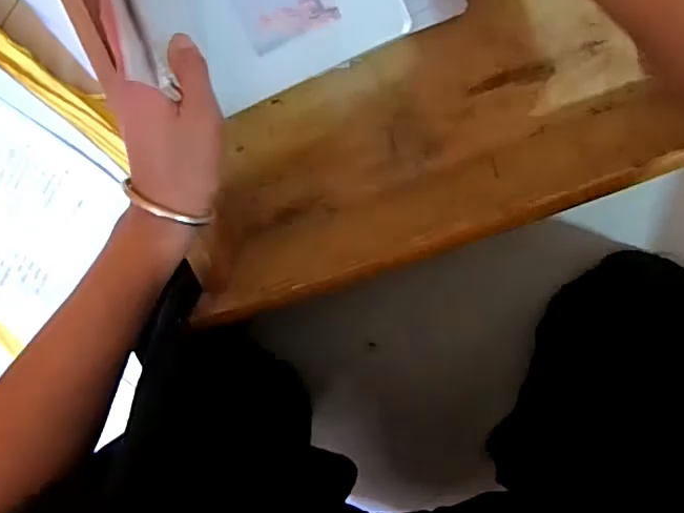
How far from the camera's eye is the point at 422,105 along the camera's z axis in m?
0.461

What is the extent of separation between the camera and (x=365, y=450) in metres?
0.649

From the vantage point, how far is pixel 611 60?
43.9 centimetres

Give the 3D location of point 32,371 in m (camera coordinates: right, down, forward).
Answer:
(-0.163, 0.064, 0.313)

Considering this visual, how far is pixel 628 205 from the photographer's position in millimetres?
510

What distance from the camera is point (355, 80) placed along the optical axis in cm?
46.1

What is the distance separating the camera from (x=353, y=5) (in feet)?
1.304

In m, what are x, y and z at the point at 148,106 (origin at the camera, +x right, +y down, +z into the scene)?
(-0.099, -0.077, 0.316)

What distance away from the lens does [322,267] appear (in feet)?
1.374

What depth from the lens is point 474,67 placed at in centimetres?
44.9

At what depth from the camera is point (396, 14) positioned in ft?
1.313
